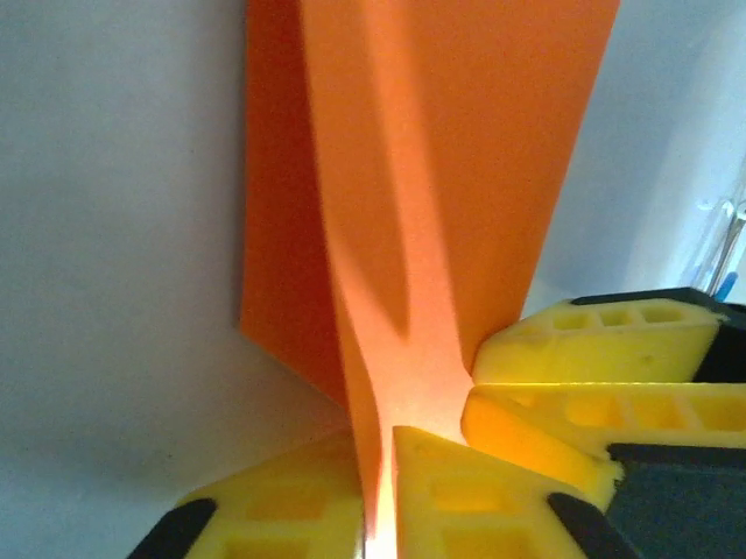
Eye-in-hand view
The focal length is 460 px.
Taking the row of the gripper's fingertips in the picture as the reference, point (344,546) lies below it.
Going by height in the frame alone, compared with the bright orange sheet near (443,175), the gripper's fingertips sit lower.
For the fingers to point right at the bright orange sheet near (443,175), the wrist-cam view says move up.
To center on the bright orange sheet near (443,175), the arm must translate right.
